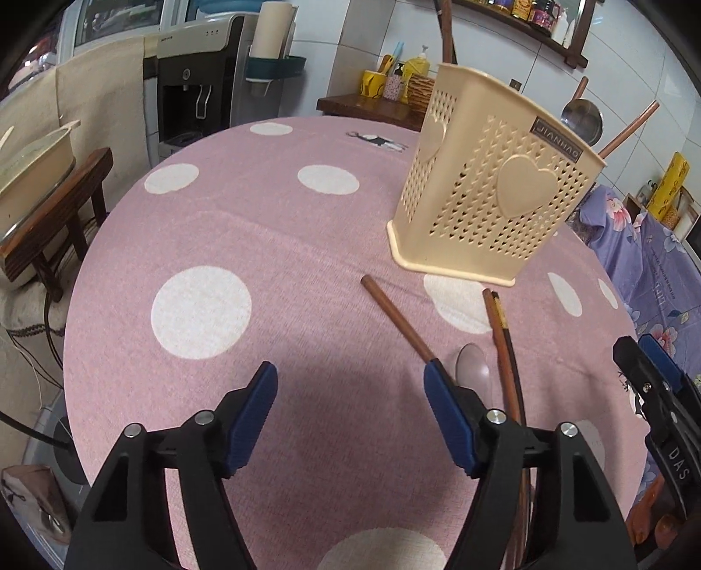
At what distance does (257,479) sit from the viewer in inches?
3.90

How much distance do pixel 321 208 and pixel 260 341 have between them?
0.475ft

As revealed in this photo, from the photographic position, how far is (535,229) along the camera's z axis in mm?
179

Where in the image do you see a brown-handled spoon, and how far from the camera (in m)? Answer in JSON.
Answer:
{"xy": [397, 316], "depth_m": 0.174}

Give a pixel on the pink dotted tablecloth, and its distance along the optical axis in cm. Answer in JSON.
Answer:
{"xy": [263, 246], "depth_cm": 19.4}

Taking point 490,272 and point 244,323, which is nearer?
point 244,323

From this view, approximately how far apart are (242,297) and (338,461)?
11.2 centimetres

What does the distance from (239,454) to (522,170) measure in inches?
8.13

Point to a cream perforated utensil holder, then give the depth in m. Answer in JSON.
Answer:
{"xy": [491, 193], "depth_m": 0.154}

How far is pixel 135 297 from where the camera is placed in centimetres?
14.0

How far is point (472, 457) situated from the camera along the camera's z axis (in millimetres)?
61

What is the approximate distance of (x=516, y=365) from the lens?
16.4cm

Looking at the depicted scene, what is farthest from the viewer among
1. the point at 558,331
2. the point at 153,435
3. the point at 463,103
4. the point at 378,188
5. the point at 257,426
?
the point at 378,188

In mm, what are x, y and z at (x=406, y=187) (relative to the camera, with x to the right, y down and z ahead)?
(45, -87, 204)

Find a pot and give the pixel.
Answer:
(40, 184)

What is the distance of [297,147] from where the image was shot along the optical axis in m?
0.328

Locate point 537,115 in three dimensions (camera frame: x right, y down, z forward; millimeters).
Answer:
(110, -106, 103)

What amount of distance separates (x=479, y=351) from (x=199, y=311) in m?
0.176

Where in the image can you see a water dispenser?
(202,75)

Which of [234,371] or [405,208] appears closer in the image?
[234,371]

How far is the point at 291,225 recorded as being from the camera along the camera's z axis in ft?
0.705

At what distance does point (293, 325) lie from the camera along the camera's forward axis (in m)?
0.158
